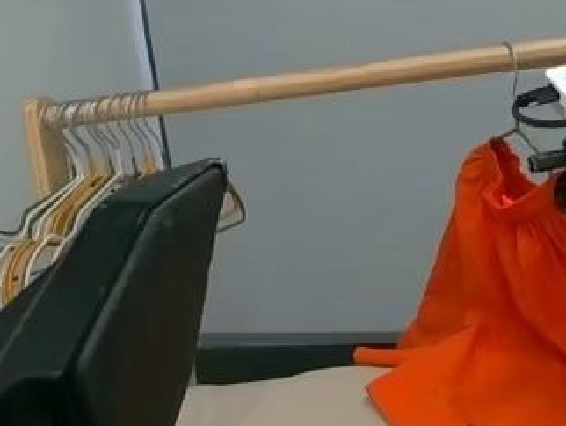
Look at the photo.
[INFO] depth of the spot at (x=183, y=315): 88 mm
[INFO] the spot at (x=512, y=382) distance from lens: 586 mm
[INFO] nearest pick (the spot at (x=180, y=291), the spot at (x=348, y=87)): the spot at (x=180, y=291)
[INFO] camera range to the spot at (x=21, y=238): 730 mm
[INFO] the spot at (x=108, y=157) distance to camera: 795 mm
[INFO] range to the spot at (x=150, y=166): 790 mm
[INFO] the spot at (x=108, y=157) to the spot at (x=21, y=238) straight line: 125 mm
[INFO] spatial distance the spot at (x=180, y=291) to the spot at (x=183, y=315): 3 mm
